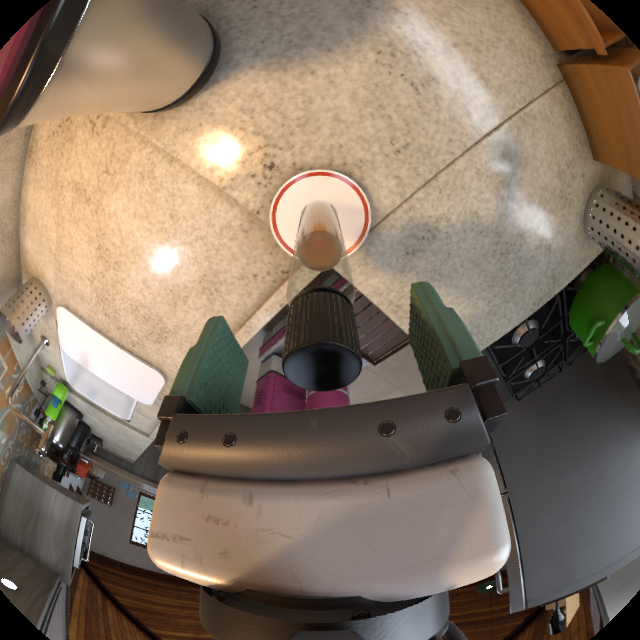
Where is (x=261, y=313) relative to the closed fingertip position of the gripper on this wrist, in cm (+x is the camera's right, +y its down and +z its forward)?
(-9.0, -1.4, 25.0)

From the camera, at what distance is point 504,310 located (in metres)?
0.375

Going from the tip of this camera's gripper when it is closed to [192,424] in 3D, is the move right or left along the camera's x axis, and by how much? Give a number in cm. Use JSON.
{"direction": "left", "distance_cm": 4.0}

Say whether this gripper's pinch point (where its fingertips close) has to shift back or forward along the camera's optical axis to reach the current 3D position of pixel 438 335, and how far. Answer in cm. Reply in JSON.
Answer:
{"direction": "back", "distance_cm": 4.5}

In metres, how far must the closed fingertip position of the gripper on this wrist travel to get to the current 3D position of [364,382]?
2.086

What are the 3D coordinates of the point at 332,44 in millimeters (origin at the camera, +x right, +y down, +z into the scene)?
(13, -280, 145)

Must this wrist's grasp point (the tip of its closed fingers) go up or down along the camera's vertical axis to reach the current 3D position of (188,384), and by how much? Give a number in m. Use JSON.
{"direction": "down", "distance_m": 0.022}

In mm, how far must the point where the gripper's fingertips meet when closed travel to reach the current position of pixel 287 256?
227

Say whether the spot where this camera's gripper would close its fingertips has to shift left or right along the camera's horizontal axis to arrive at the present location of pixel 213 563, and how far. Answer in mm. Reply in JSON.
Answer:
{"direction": "left", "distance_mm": 25}

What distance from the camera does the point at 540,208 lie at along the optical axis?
9.73 inches

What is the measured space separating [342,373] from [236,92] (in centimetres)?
29.0

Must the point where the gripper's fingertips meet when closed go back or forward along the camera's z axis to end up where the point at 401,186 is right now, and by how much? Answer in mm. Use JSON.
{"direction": "forward", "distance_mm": 123}

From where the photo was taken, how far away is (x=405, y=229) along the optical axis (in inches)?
11.41

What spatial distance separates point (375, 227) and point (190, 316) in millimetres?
332

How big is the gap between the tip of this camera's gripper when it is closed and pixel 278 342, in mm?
1326

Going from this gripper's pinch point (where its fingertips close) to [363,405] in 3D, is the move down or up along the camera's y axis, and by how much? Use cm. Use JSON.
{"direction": "down", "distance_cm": 1.9}

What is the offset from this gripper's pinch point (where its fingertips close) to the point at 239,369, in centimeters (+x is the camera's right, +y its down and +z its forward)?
(-4.4, 2.3, 0.1)

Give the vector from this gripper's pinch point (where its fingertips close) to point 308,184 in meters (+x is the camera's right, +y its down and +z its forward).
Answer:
(-0.012, -0.152, 0.117)

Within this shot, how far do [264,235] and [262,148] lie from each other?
11.6 centimetres

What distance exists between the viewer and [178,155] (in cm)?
21.9
